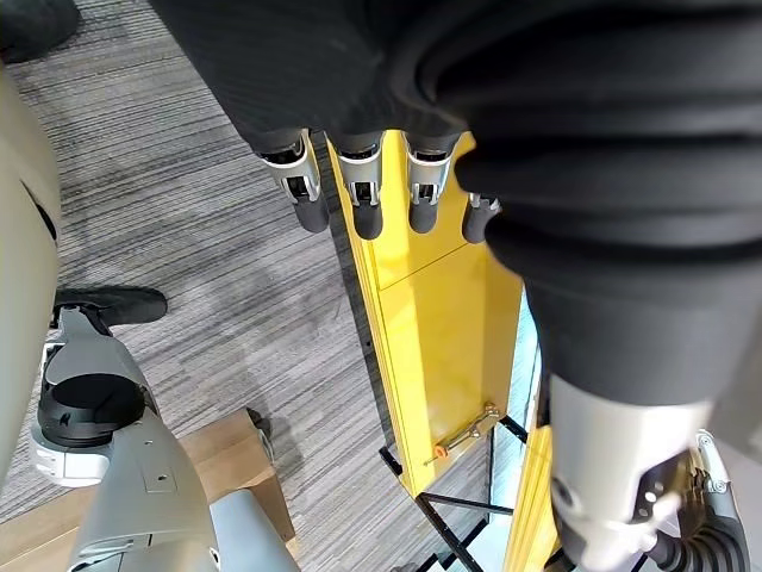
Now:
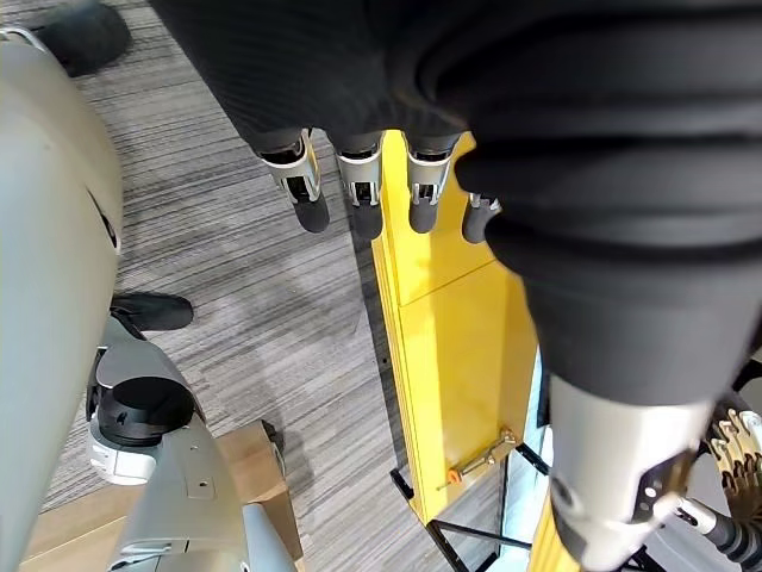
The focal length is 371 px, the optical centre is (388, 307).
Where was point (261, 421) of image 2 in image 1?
[246, 409]
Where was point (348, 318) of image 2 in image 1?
[329, 303]
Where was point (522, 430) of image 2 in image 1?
[505, 404]
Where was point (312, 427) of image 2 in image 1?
[299, 411]
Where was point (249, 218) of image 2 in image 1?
[219, 205]
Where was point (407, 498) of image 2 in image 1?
[397, 474]
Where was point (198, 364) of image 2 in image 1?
[176, 355]
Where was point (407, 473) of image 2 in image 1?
[395, 451]
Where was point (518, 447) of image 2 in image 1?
[502, 420]
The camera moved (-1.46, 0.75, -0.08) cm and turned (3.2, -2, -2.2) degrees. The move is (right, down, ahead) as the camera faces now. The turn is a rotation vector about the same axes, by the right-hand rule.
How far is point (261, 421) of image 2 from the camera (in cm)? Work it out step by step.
Same point in image 1: (246, 409)
Lens distortion: small
Without the rotation = (246, 409) rotated by (-3.2, 2, 2.2) degrees = (254, 425)
Parallax in x = 254 - 261 = -7 px, too small to triangulate
Depth ~ 82.9 cm
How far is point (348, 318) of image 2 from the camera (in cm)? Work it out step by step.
Same point in image 1: (329, 303)
Lens distortion: small
Without the rotation = (329, 303) rotated by (-3.2, 2, 2.2) degrees = (342, 322)
Parallax in x = 342 - 348 = -6 px, too small to triangulate
Depth ~ 86.5 cm
